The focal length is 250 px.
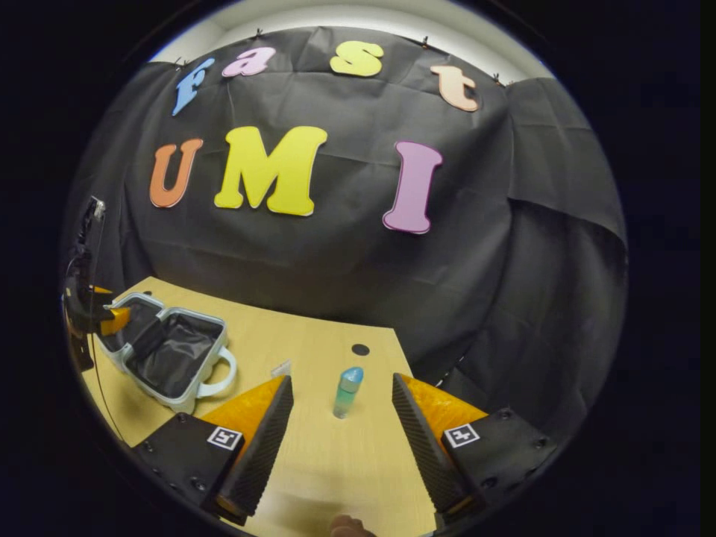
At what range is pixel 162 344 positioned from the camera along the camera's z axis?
447 mm

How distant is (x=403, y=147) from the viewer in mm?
686

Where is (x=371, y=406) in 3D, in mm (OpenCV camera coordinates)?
(38, 356, 483)

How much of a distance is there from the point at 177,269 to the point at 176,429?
95.8 centimetres

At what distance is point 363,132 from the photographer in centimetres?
67.5

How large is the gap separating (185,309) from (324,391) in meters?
0.45

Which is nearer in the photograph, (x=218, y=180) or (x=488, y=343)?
(x=218, y=180)

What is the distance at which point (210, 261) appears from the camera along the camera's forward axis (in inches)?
30.14

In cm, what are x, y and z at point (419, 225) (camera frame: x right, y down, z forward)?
(19.6, -15.7, 75.5)

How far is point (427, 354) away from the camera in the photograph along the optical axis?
92.7 centimetres

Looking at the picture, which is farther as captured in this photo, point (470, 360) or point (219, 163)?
point (470, 360)

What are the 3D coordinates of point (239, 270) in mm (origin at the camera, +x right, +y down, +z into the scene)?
(-406, -1, 780)

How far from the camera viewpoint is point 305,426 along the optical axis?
1.263 ft

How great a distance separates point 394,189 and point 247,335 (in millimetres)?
667

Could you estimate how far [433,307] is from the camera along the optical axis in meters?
0.86

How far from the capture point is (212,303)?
77.0 centimetres

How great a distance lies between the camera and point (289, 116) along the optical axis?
2.152 ft

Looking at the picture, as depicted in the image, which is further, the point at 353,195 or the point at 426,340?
the point at 426,340

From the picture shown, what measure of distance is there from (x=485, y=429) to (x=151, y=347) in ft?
2.17

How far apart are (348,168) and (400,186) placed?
0.556 feet

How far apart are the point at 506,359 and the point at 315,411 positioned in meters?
0.76
